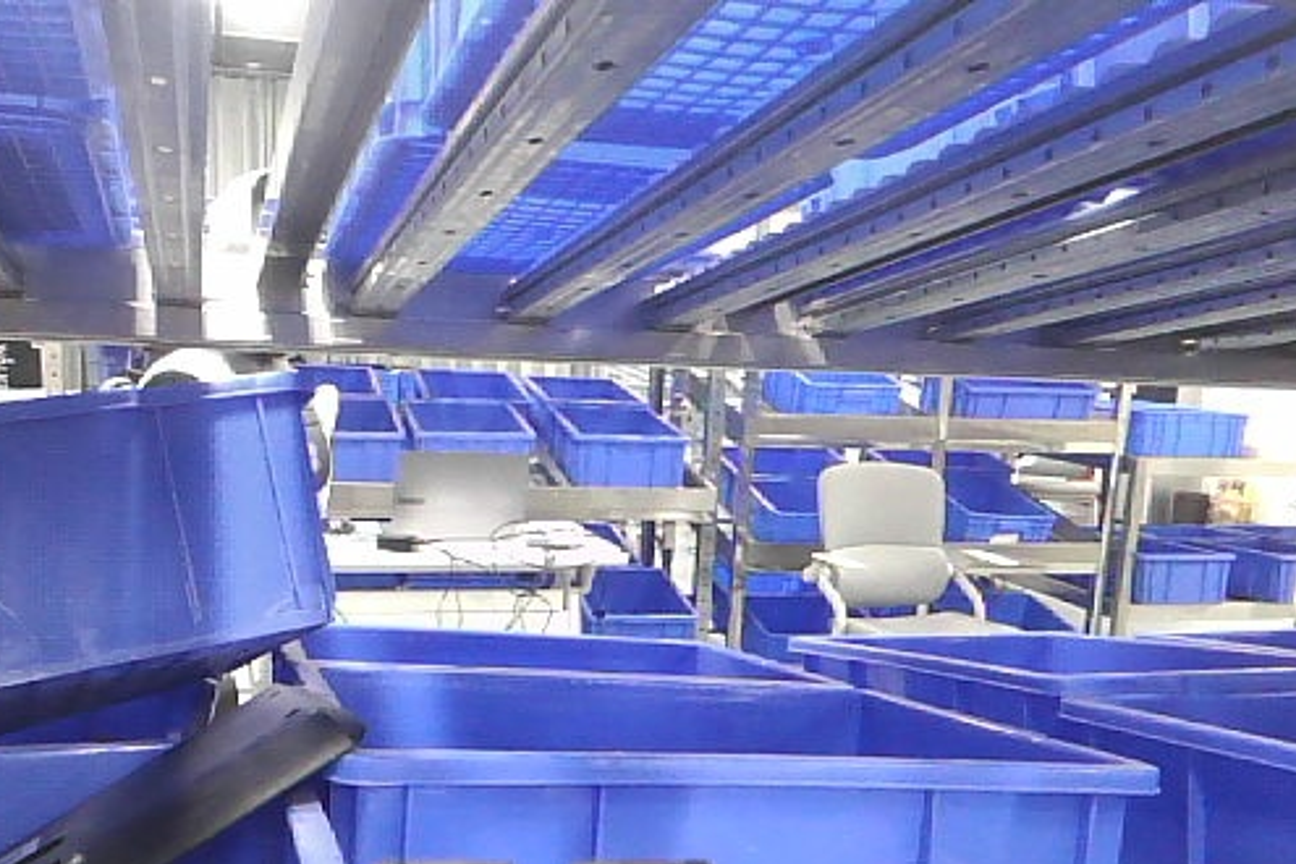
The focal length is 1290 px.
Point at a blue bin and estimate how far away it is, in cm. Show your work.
Location: (17, 564)
Opposite edges: (14, 404), (52, 713)
Apparent span = √((52 − 14)² + (713 − 404)²) = 311 px
Physical span ≈ 19.9 cm
Distance from the camera = focal length × physical span ÷ apparent span = 1290 × 19.9 ÷ 311 = 82.5 cm
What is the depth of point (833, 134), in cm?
64.4
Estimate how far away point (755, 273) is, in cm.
106.4
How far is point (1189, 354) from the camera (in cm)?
142.3
